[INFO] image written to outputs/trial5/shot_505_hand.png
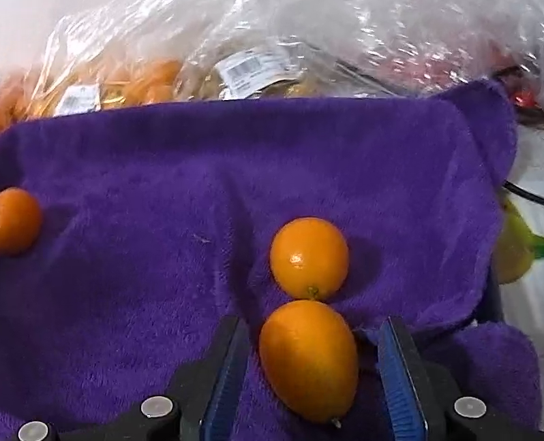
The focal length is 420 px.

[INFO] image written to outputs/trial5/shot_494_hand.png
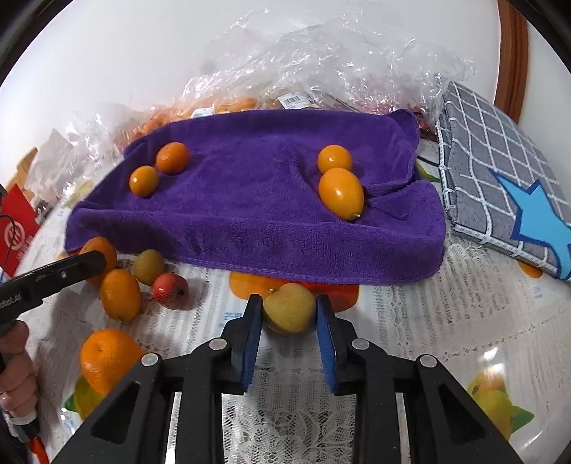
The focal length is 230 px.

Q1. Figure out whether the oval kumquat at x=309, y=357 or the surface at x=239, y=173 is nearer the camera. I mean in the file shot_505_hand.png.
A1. oval kumquat at x=309, y=357

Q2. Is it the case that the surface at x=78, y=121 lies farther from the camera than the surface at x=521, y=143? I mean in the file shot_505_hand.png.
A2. Yep.

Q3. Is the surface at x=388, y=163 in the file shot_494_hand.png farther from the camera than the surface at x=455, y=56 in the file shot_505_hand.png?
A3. Nope.

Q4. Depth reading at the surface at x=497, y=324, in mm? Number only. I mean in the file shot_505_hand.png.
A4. 113

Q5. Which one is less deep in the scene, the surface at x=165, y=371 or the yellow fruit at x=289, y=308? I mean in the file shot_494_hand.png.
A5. surface at x=165, y=371

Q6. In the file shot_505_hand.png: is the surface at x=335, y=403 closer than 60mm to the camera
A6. Nope.

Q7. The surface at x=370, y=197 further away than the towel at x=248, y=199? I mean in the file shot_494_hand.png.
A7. Nope.

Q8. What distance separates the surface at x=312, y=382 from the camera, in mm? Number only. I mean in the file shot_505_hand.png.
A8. 121

